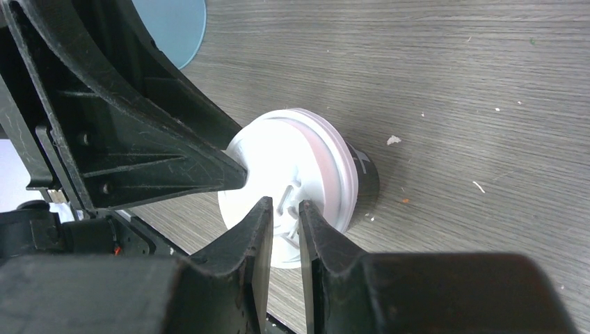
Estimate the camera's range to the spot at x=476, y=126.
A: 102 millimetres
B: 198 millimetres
B: 198 millimetres
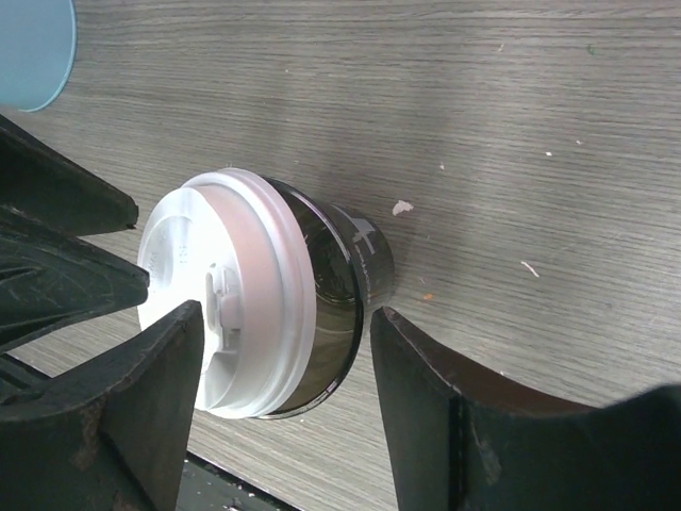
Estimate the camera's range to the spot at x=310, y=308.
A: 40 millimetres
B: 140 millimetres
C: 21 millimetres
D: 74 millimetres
B: 140 millimetres
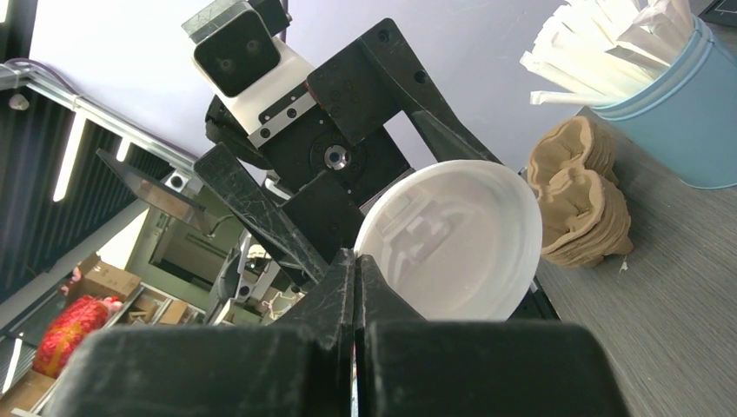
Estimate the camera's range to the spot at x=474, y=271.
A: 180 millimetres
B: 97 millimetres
A: 180 millimetres
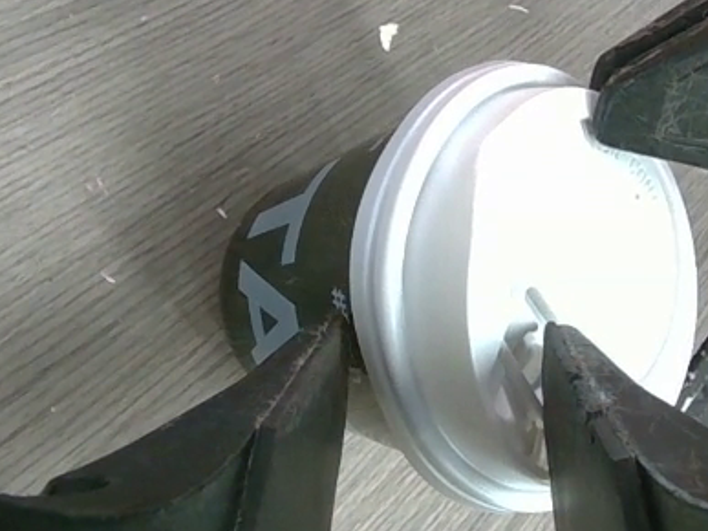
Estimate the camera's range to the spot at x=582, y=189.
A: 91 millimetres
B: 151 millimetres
B: 151 millimetres
